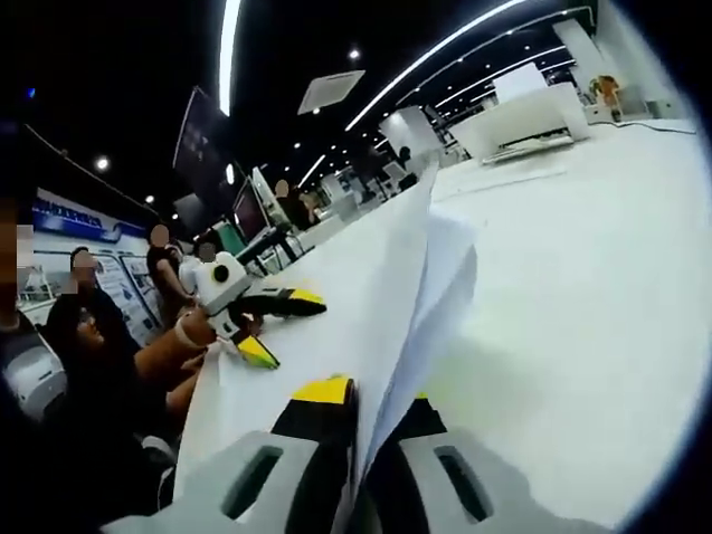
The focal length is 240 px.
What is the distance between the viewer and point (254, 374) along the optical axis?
0.21 m

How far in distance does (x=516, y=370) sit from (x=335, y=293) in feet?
0.78

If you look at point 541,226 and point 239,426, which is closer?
point 239,426

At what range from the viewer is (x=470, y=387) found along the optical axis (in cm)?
8.7

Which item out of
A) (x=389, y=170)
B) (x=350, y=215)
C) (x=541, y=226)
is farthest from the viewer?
(x=389, y=170)

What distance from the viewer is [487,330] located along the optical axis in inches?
4.38

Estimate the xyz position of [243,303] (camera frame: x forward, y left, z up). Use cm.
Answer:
(29.8, 15.7, -5.0)

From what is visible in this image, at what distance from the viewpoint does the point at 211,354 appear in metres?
0.36

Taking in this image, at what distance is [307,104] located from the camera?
2.94m

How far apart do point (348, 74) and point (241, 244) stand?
9.184 ft

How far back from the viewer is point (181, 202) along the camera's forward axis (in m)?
1.44

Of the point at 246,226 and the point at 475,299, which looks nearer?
the point at 475,299

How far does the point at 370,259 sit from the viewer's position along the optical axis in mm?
346

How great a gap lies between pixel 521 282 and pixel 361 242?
379 mm

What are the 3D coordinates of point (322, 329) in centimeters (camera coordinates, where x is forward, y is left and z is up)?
(22.4, 3.3, -6.1)

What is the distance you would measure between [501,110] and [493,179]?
259 millimetres

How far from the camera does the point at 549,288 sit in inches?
4.06

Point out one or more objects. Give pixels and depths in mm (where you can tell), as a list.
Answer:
- printer [524, 110]: 377 mm
- papers [367, 313]
